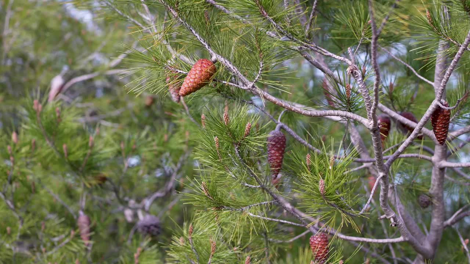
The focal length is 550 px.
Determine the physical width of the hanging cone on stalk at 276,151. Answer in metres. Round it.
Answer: 0.03
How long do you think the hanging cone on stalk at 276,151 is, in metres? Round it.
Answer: 0.09
